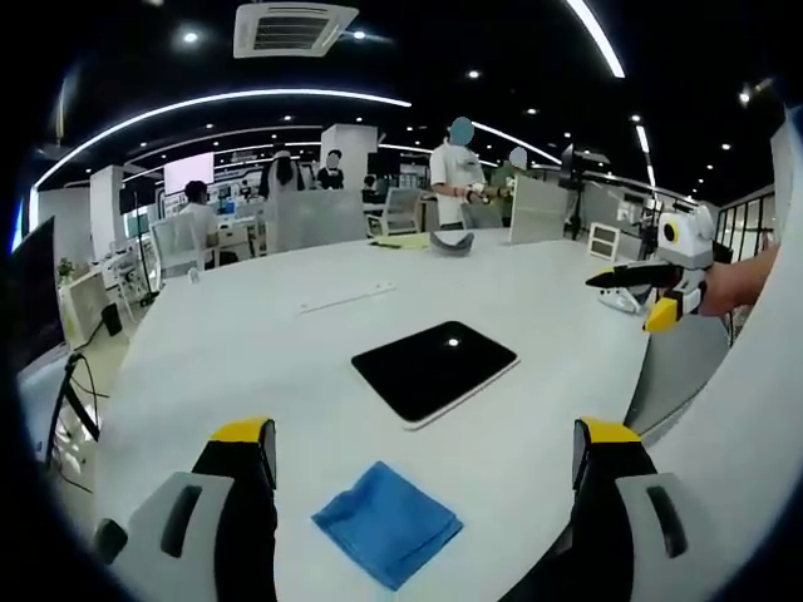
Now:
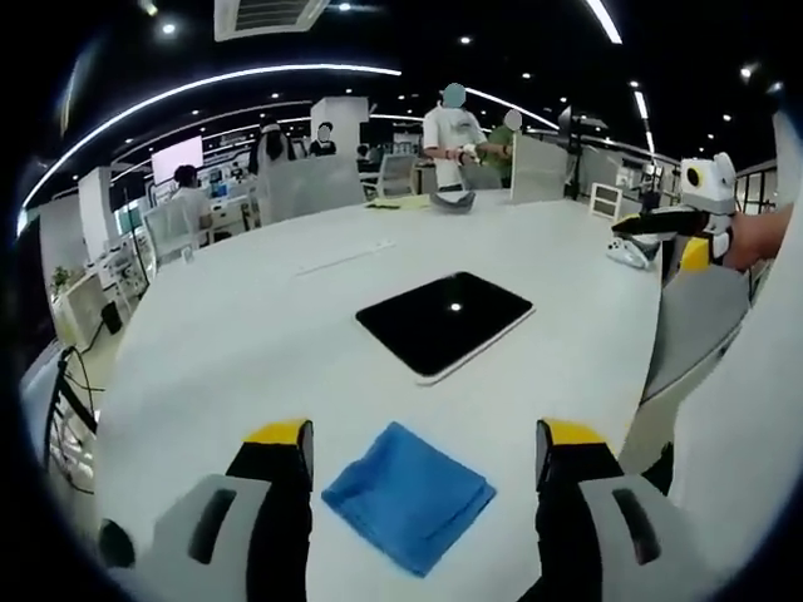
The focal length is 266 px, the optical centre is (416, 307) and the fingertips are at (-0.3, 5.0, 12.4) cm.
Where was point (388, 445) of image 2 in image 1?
[373, 480]
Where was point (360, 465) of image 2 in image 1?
[348, 495]
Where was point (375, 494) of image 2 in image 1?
[360, 520]
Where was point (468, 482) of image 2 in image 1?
[439, 516]
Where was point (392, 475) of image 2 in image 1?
[375, 505]
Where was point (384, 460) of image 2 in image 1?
[369, 493]
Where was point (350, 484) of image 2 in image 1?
[339, 510]
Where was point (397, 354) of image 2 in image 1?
[386, 400]
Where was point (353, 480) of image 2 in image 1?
[341, 507]
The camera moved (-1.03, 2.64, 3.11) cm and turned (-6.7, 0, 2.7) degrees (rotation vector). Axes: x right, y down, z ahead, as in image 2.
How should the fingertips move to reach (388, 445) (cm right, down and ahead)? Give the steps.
Match in image 1: (373, 480)
Lens distortion: too large to triangulate
Estimated depth ≈ 19.0 cm
Right of the camera ≈ -2.3 cm
Down from the camera ≈ 11.1 cm
Offset = (right, down, depth) − fingertips = (-2.3, 11.1, 19.0) − (-0.3, 5.0, 12.4) = (-2.0, 6.1, 6.6) cm
Between the fingers? no
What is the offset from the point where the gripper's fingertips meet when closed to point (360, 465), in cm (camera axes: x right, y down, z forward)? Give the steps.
Match in image 1: (348, 495)
Lens distortion: too large to triangulate
Estimated depth ≈ 17.2 cm
Right of the camera ≈ -4.3 cm
Down from the camera ≈ 12.1 cm
Offset = (right, down, depth) − fingertips = (-4.3, 12.1, 17.2) − (-0.3, 5.0, 12.4) = (-4.0, 7.1, 4.8) cm
Between the fingers? no
